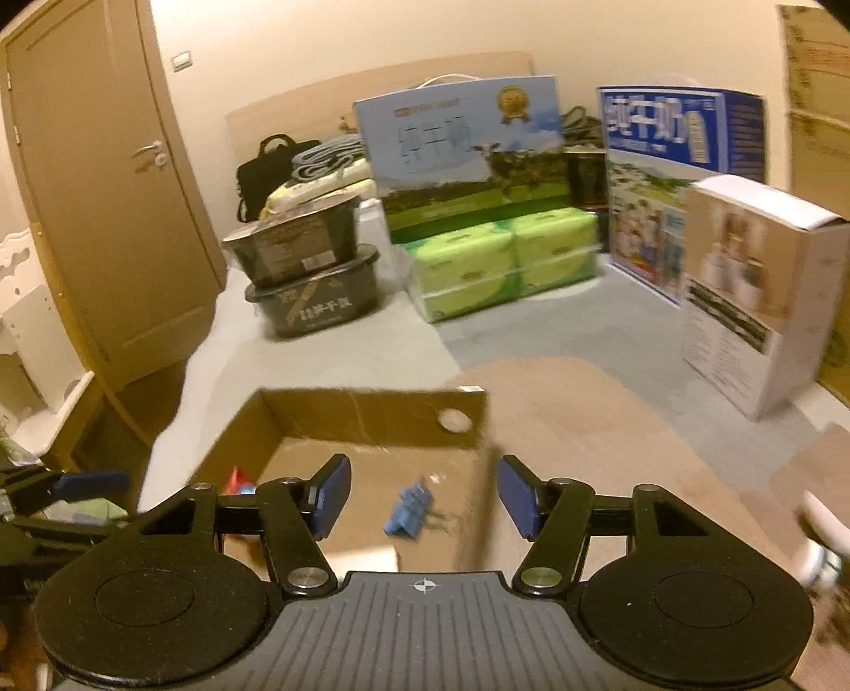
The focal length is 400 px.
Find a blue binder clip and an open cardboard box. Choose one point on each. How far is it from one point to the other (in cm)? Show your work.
Blue binder clip: pixel (407, 513), depth ≈ 26.9 cm
Open cardboard box: pixel (361, 412), depth ≈ 33.0 cm
Difference in the image plane ≈ 7.7 cm
Depth difference = 33.0 - 26.9 = 6.1 cm
Total distance = sqrt(difference in the image plane^2 + depth difference^2) = sqrt(7.7^2 + 6.1^2) = 9.8 cm
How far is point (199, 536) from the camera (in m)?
0.063
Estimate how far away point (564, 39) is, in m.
1.127
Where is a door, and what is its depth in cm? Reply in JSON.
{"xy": [107, 186], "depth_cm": 118.6}
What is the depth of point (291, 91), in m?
1.210
